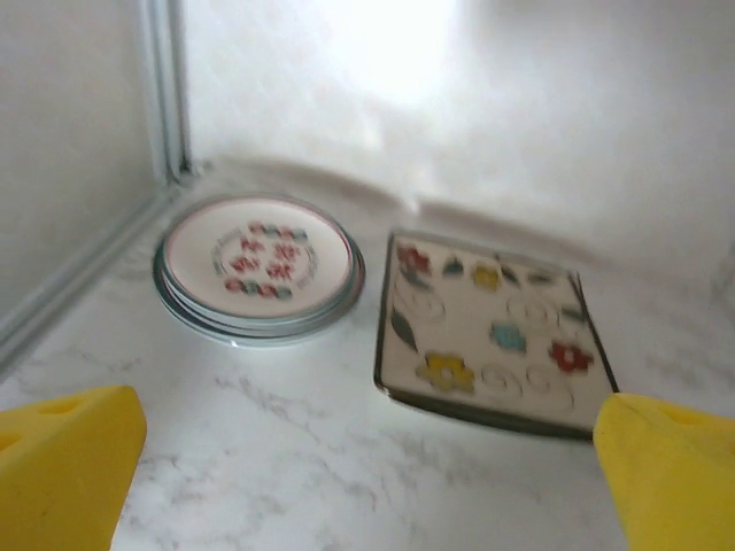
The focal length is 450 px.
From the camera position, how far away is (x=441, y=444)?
1.178 feet

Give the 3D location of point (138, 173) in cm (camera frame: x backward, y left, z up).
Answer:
(-55.2, 28.2, 12.3)

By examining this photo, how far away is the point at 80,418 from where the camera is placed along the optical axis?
77 millimetres

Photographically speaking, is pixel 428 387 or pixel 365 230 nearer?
pixel 428 387

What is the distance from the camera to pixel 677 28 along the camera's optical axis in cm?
41.9

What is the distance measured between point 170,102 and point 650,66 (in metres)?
0.536

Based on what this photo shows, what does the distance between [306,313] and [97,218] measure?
289 millimetres

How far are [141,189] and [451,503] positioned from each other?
0.505 metres

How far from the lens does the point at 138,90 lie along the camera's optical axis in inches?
20.02

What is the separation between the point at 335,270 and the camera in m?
0.435

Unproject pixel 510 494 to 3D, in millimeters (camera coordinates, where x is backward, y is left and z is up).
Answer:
(-339, -110, -168)

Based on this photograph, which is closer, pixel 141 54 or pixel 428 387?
pixel 428 387

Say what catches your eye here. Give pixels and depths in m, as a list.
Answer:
- marble table [287, 465]: 0.324 m
- square floral plate [492, 336]: 0.409 m

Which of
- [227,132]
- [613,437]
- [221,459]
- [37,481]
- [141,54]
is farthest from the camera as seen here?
[227,132]

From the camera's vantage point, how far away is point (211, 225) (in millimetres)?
450

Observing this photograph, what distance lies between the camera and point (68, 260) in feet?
1.469

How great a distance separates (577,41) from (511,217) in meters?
0.214

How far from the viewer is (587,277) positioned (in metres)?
0.571
